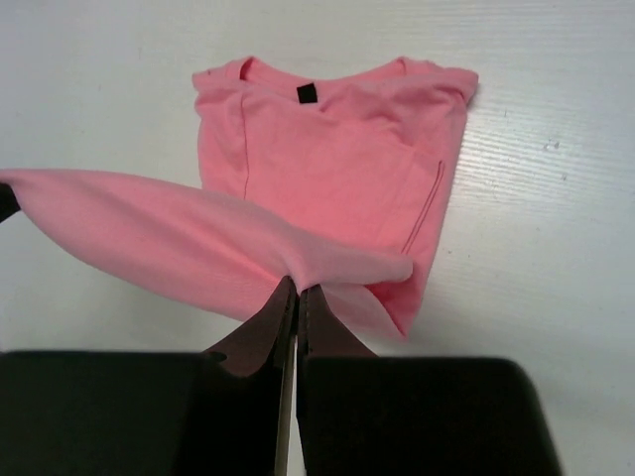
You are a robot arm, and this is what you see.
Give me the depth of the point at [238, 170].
Approx. 13.8 inches.
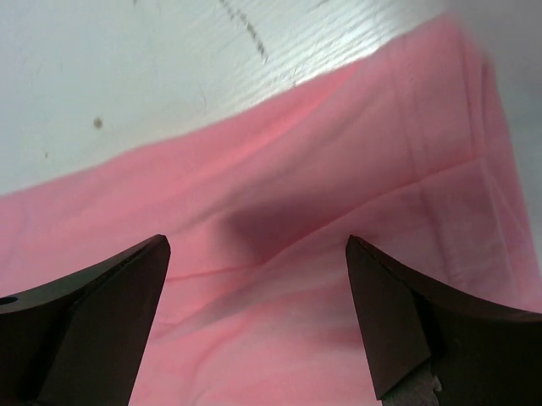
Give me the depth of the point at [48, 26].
Approx. 7.5 inches.
